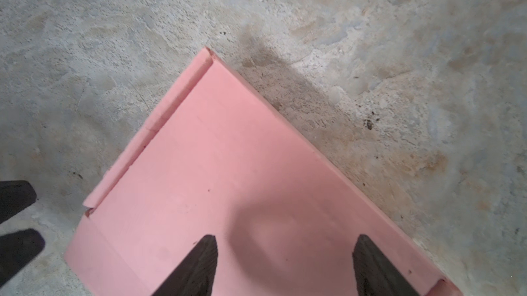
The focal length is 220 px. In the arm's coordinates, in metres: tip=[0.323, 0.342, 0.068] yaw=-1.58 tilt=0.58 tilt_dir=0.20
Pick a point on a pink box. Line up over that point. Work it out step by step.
Pink box: at (217, 170)
Where the gripper would land: (280, 239)
Offset right in the picture ≈ -0.031 m
Offset up in the picture ≈ 0.030 m
Picture right, in the arm's axes = (cos(yaw), sin(yaw)) = (cos(-1.58), sin(-1.58)) = (-0.009, -1.000)
Picture up, in the arm's axes = (-sin(yaw), cos(yaw)) = (1.000, -0.009)
Move = offset right · picture right + offset up · picture up = -0.031 · (-0.009, -1.000) + 0.030 · (1.000, -0.009) = (0.030, 0.031) m
New position = tip + move = (0.323, 0.342) + (0.030, 0.031) = (0.353, 0.373) m
Length of the move = √(0.030² + 0.031²) = 0.043 m
Lined up before moving (within 0.02 m)? 0.043 ≥ 0.02, so no
